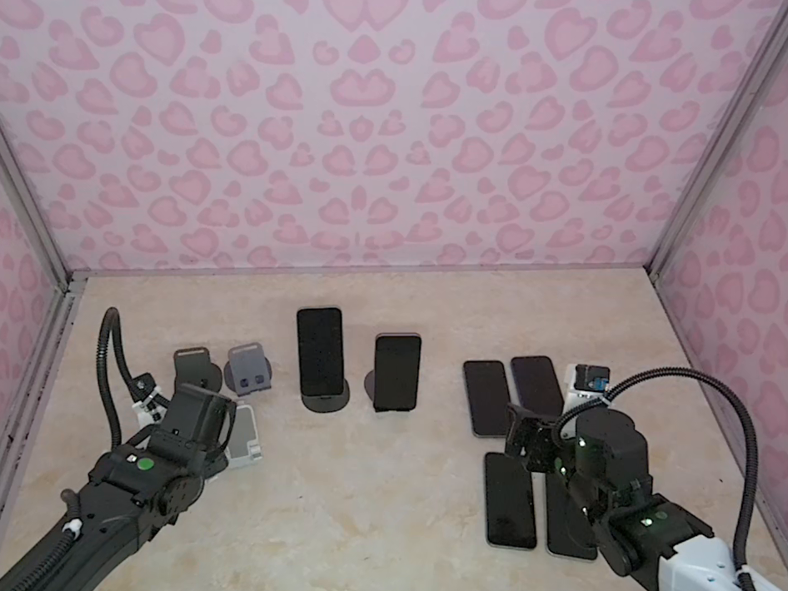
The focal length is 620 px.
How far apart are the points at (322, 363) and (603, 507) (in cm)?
45.8
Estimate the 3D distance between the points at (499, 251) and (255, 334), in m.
0.515
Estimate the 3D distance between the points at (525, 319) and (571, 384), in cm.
43.3
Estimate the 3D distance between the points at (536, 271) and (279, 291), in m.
0.512
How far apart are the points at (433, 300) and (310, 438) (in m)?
0.380
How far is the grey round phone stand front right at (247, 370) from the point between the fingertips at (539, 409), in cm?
45.8
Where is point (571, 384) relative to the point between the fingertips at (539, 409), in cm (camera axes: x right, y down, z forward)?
0.3, -4.3, -10.4
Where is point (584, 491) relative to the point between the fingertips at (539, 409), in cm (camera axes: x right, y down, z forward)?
-1.1, 6.6, -17.6
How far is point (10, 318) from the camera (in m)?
1.092
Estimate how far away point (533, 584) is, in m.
0.856
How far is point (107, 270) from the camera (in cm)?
125.8
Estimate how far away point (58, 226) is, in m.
1.172
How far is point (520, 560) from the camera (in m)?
0.879
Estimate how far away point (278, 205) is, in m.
1.145
